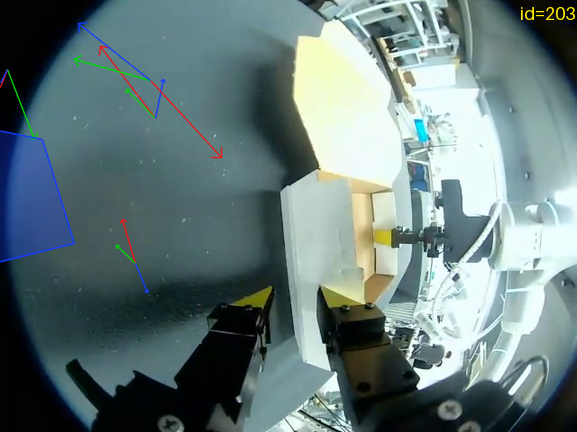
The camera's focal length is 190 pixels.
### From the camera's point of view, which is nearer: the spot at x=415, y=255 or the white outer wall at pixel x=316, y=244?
the white outer wall at pixel x=316, y=244

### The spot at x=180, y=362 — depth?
3.3 in

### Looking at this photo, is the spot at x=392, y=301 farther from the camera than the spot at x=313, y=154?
yep

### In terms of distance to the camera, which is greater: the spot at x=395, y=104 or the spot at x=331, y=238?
the spot at x=395, y=104

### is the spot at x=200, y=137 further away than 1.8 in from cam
yep

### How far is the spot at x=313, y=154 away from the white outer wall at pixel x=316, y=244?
4.1 in

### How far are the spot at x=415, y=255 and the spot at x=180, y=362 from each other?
48.3 in

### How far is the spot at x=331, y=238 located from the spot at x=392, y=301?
51.6 in

